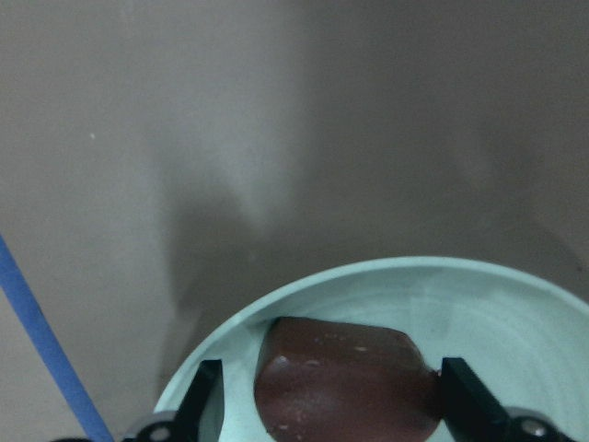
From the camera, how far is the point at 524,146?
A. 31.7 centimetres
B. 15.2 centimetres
B

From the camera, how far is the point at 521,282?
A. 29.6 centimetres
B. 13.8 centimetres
B

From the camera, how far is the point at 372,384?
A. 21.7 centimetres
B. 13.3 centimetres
B

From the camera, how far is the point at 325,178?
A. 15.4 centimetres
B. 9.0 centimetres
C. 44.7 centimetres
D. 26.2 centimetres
A

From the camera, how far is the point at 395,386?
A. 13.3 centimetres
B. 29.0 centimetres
A

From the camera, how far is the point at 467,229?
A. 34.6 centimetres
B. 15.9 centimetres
B

